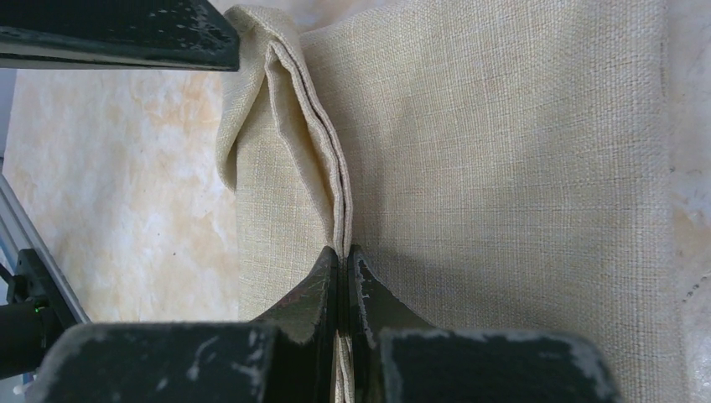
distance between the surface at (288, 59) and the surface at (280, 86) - 0.5 inches
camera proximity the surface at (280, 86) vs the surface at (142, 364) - the surface at (142, 364)
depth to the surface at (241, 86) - 6.1 inches
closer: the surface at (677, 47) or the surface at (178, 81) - the surface at (677, 47)
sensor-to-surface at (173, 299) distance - 9.2 inches
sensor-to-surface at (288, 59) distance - 5.4 inches
